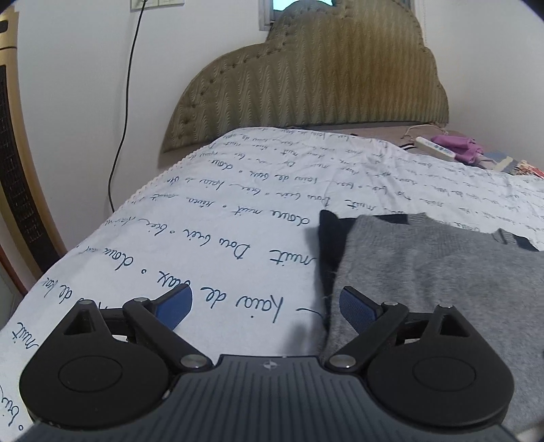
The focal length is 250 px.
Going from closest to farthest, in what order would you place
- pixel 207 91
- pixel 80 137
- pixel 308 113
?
pixel 80 137
pixel 207 91
pixel 308 113

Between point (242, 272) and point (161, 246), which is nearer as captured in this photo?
point (242, 272)

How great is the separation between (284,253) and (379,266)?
0.096 meters

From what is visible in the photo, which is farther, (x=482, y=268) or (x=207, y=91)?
(x=207, y=91)

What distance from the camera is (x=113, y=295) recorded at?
0.195 meters

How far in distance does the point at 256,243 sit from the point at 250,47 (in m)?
0.740

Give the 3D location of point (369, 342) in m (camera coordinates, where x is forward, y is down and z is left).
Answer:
(0.069, 0.036, -0.031)

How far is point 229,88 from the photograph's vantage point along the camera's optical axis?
0.720 m

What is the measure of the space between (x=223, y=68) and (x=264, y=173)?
0.495m

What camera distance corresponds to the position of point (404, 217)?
0.312 meters

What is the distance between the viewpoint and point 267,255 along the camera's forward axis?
25.3cm

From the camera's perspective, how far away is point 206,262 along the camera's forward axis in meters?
0.241

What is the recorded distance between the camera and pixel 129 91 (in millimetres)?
581

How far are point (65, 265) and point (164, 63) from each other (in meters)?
0.663

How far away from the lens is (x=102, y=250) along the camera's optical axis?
0.791 feet

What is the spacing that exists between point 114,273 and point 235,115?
27.36 inches

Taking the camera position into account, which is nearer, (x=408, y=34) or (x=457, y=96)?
(x=408, y=34)

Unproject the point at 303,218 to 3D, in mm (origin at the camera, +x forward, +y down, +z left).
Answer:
(312, -12, -42)

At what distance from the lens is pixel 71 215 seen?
62.2 cm

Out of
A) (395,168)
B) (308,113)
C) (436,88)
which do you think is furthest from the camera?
(436,88)

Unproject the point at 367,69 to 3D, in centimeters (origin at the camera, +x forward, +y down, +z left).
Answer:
(94.7, -73.7, -45.6)

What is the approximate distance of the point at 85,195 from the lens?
2.075ft

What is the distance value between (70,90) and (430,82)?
192.9cm
